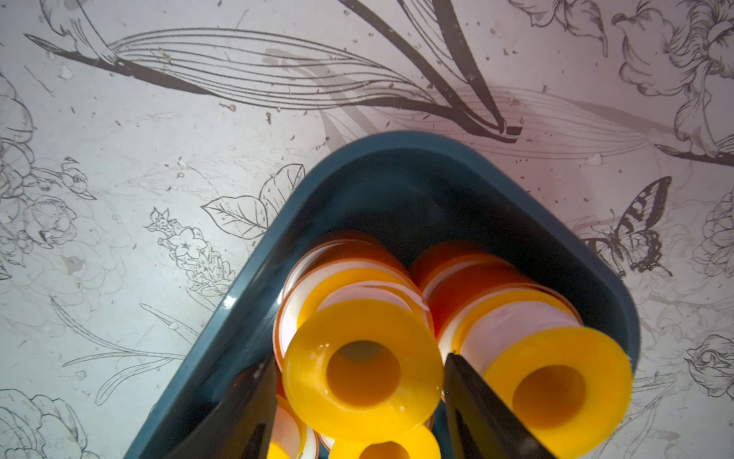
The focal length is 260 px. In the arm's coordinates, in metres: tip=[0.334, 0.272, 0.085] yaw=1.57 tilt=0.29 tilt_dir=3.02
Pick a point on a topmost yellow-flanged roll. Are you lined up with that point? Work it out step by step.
Topmost yellow-flanged roll: pixel (317, 381)
Spot straight below the gripper: (362, 372)
Gap right in the image ≈ -0.015 m
Gap up in the image ≈ 0.005 m (measured in the arm's xy plane; from this camera angle, the point appears below the landing spot)
Image right, in the arm's axes = (cos(yaw), sin(yaw)) = (cos(1.57), sin(1.57)) = (0.001, 1.000)
Image up, in the arm's axes = (-sin(yaw), cos(yaw)) = (-1.000, 0.001)
Move = gap right · image right + gap up · image up = -0.015 · (0.001, 1.000) + 0.005 · (-1.000, 0.001) = (-0.005, -0.015) m
New position = tip + move = (0.334, 0.272) + (-0.005, -0.015) = (0.329, 0.257) m
Length of the move = √((-0.005)² + (-0.015)²) = 0.016 m
Lined up (within 0.02 m)? 0.016 < 0.02, so yes
